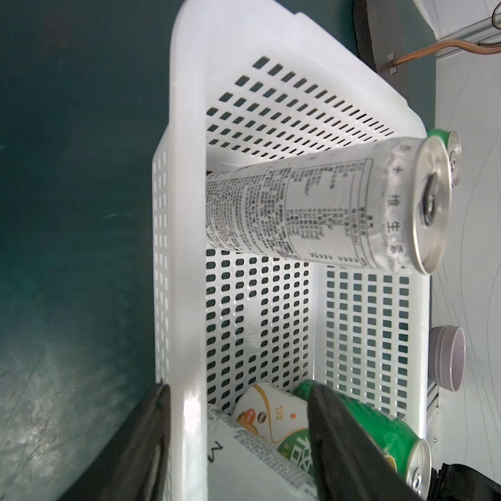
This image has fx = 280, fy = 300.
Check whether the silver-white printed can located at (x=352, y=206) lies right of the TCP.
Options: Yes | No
Yes
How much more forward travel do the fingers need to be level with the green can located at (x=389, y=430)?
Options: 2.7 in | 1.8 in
2.7 in
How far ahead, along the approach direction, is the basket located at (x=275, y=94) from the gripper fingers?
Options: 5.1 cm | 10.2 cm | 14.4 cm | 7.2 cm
10.2 cm
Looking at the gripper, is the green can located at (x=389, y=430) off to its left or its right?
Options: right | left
right
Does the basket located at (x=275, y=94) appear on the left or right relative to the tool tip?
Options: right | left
right
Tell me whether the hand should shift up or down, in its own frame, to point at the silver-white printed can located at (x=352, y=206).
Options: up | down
up
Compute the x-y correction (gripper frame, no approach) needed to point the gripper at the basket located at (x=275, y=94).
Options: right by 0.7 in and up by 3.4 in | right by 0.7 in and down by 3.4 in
right by 0.7 in and up by 3.4 in
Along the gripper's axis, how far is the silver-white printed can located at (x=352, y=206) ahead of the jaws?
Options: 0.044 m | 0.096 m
0.044 m
